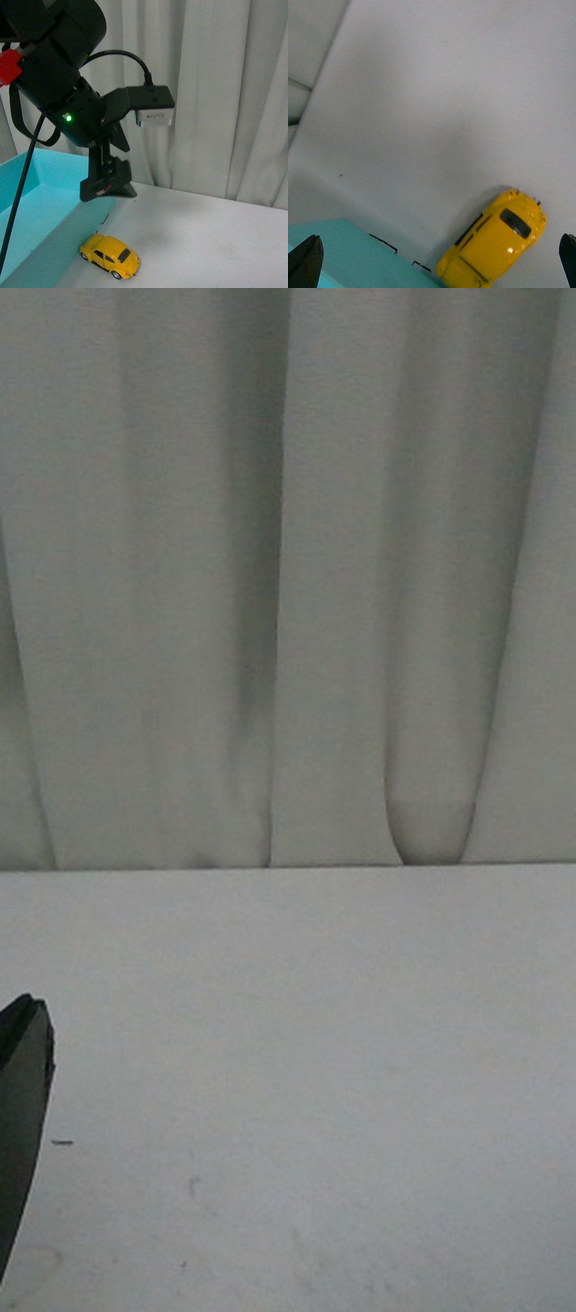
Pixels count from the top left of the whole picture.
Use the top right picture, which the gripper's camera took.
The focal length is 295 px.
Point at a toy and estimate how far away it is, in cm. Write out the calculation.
Position in the image: (492, 245)
Opposite edges: (472, 225), (513, 264)
Apparent size = √((513 - 472)² + (264 - 225)²) = 57 px
Actual size ≈ 4.3 cm
Distance = focal length × actual size / apparent size = 295 × 4.3 / 57 = 22.3 cm
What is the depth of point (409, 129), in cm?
29.2
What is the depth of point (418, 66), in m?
0.29
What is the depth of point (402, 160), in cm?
29.5
